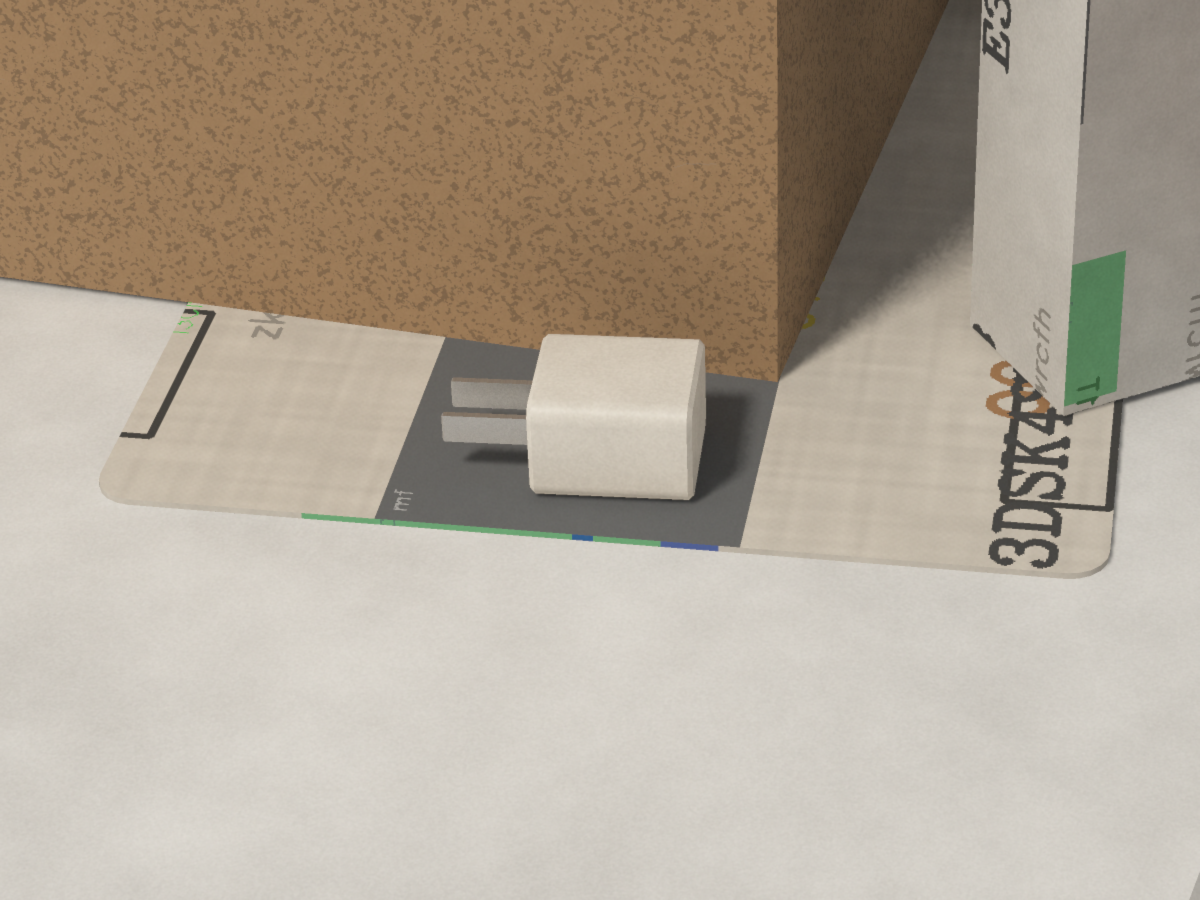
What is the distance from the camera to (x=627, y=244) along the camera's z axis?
27.52 inches

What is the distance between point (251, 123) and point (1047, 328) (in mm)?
174

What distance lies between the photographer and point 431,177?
0.704 meters

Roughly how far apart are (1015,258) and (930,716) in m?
0.121

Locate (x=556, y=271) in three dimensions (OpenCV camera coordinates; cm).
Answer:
(-0.9, -3.8, 70.8)

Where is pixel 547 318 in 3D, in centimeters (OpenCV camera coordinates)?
(-1.1, -2.8, 71.6)

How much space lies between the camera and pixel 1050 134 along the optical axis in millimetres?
665

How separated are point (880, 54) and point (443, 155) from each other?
0.124 metres

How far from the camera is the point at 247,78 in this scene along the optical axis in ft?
2.307

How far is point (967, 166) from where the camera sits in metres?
0.780

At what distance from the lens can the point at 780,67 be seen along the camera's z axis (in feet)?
2.190

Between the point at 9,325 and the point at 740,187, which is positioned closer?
the point at 740,187

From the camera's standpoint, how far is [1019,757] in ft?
1.989

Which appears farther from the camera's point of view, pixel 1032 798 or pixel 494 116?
pixel 494 116

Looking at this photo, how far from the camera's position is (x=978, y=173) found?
2.295 feet

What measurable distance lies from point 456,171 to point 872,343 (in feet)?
0.321

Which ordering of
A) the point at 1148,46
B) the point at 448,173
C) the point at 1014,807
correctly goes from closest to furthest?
the point at 1014,807
the point at 1148,46
the point at 448,173
